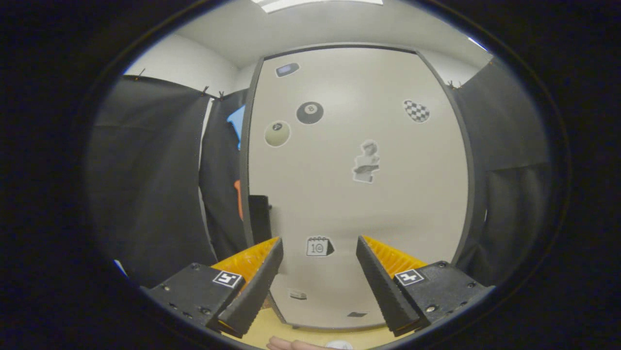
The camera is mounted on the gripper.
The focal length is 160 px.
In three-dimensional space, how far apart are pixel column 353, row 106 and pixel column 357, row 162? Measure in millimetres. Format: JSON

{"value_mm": 97}

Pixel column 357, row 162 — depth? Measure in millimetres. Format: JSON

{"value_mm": 206}

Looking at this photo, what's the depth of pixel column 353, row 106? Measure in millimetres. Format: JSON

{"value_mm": 204}

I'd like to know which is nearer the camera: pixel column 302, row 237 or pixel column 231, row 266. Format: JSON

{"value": "pixel column 231, row 266"}

